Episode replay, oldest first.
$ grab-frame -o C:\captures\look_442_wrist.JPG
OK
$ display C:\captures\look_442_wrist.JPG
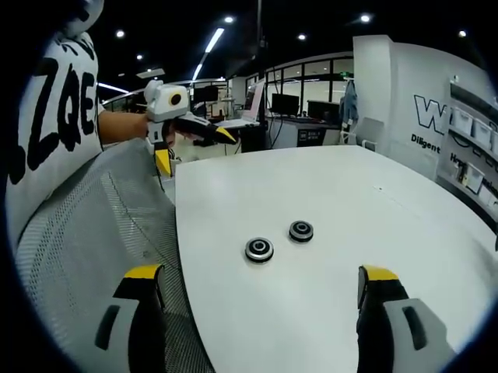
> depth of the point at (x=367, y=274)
Approximately 8.1 centimetres.
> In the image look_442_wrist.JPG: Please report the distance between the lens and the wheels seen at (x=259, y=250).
Approximately 23.1 centimetres.
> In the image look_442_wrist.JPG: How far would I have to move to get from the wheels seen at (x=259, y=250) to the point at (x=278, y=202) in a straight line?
Approximately 16.2 centimetres.
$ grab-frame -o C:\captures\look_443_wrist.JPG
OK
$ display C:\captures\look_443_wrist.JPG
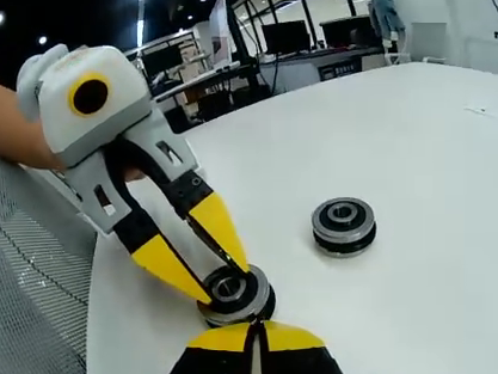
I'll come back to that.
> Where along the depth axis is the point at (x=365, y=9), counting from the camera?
Approximately 254.5 centimetres.
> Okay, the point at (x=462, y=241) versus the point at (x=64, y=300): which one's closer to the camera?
The point at (x=462, y=241).
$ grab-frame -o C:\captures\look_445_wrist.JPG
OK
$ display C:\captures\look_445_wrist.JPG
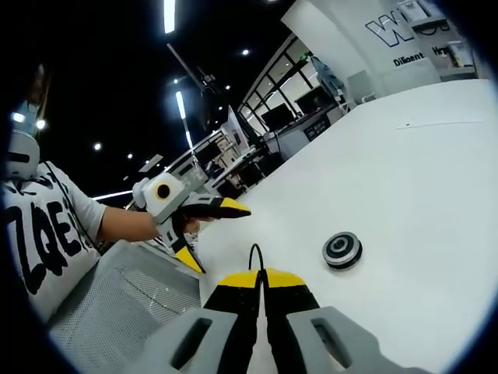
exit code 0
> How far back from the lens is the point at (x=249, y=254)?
Approximately 27.9 centimetres.
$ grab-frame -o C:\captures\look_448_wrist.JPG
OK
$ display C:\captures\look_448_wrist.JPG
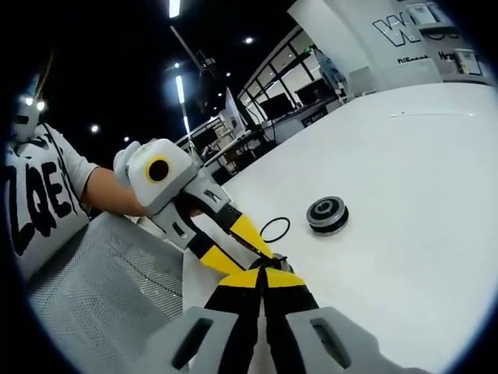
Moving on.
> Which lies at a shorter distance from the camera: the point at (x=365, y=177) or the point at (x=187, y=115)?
The point at (x=365, y=177).
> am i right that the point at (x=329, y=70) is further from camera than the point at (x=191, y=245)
Yes.
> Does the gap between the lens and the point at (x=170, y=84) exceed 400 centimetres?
No.
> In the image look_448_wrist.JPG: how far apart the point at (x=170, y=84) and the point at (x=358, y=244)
Approximately 372.4 centimetres.
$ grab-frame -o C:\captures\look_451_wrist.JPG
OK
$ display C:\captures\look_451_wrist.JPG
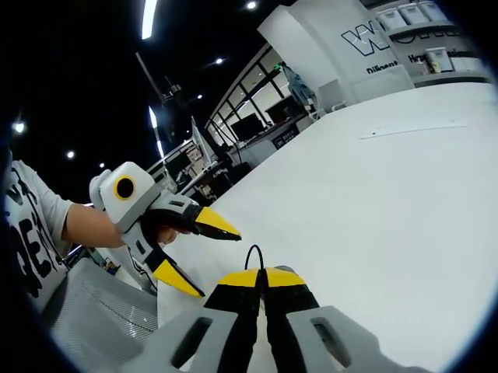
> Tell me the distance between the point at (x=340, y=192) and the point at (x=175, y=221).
Approximately 23.0 centimetres.
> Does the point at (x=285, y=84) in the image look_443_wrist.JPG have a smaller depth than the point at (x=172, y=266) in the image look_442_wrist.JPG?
No.
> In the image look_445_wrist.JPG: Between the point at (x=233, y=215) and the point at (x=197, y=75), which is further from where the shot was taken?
The point at (x=197, y=75).
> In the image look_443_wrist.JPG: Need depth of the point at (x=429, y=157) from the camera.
Approximately 21.3 centimetres.
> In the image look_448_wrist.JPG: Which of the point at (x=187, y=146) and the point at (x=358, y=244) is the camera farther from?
The point at (x=187, y=146).
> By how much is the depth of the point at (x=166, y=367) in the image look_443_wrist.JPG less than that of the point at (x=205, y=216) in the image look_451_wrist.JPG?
4.8 centimetres.
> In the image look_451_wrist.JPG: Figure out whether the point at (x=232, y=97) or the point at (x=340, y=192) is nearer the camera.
The point at (x=340, y=192).
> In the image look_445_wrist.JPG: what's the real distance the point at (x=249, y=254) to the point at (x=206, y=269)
Approximately 12.1 centimetres.
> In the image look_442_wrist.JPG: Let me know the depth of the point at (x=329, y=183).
Approximately 46.4 centimetres.
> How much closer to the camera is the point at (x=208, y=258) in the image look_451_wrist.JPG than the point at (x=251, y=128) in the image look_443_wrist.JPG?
16.3 centimetres.
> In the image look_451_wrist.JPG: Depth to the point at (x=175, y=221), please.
Approximately 17.6 centimetres.
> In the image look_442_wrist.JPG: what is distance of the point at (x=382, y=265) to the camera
Approximately 20.1 centimetres.
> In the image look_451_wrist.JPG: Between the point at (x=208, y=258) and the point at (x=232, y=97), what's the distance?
Approximately 487.8 centimetres.
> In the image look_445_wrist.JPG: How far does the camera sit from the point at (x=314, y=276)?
Approximately 15.9 centimetres.
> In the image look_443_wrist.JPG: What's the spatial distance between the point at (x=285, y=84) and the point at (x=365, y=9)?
Approximately 193.1 centimetres.
